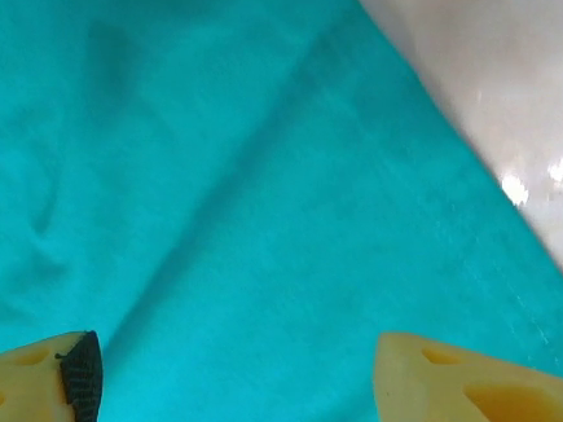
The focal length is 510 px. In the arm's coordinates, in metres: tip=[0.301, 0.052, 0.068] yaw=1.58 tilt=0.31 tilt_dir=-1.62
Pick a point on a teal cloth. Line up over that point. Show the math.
Teal cloth: at (113, 117)
Going straight down, the gripper lands at: (297, 206)
Gap right in the image ≈ -0.056 m
Gap up in the image ≈ 0.022 m
Image right, in the arm's axes = (cos(yaw), sin(yaw)) = (cos(1.58), sin(1.58)) = (-0.009, 1.000)
Image up, in the arm's axes = (-sin(yaw), cos(yaw)) = (-1.000, -0.009)
Move = gap right × image right + gap up × image up = -0.056 × (-0.009, 1.000) + 0.022 × (-1.000, -0.009) = (-0.021, -0.056) m
New position = tip + move = (0.301, 0.052) + (-0.021, -0.056) = (0.280, -0.004) m
Length of the move = √((-0.021)² + (-0.056)²) = 0.060 m
Lined up before the move (within 0.02 m)? 0.060 ≥ 0.02, so no
